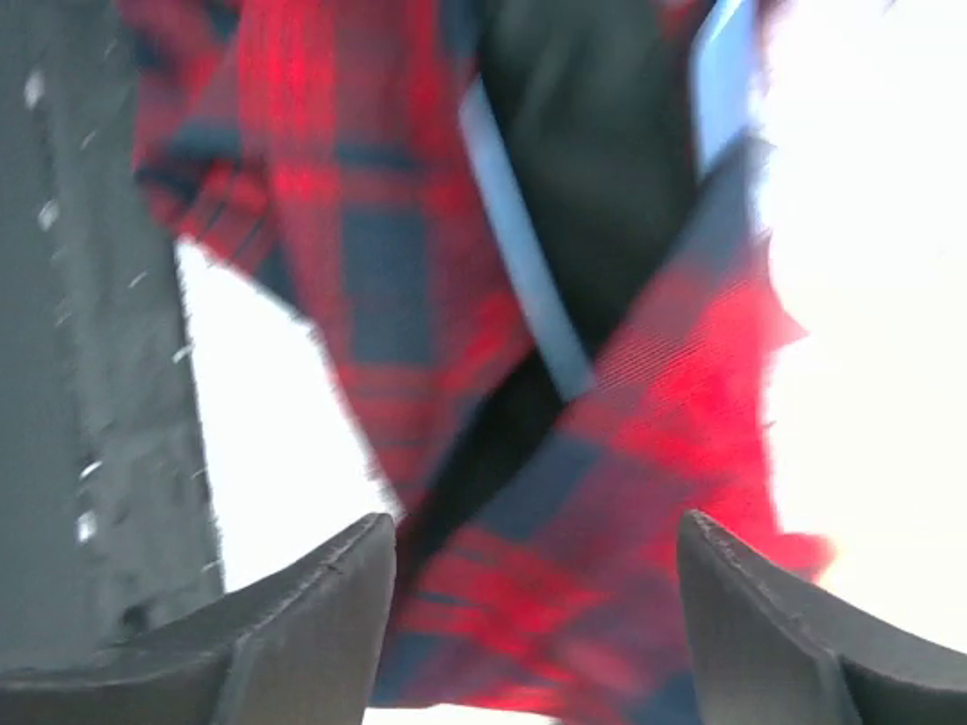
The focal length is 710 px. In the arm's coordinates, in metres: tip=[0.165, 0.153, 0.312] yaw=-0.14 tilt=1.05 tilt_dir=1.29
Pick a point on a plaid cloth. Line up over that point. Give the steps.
Plaid cloth: pixel (302, 148)
Going straight down, the gripper lands at: (422, 544)
Offset right in the image ~ -0.067 m
Offset up in the image ~ 0.157 m
Image right, in the arm's axes = (cos(yaw), sin(yaw)) = (cos(-0.14), sin(-0.14)) = (0.990, -0.140)
Image up, in the arm's axes = (-sin(yaw), cos(yaw)) = (0.140, 0.990)
Move = offset right * image right + offset up * image up = -0.067 * (0.990, -0.140) + 0.157 * (0.140, 0.990) = (-0.044, 0.165) m
Target = tip + move = (0.165, 0.153) + (-0.044, 0.165) = (0.121, 0.318) m
Length of the move = sqrt((-0.044)**2 + 0.165**2) = 0.171 m
Lined up before the move (within 0.02 m)? 0.171 >= 0.02, so no
